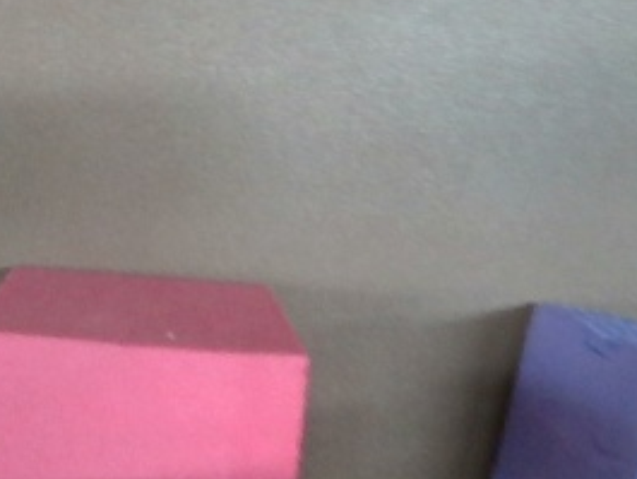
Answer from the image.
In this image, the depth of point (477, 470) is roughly 234 millimeters.
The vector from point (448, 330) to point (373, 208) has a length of 35 millimeters.
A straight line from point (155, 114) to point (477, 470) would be 116 millimeters long.
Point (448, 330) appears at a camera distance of 228 millimeters.
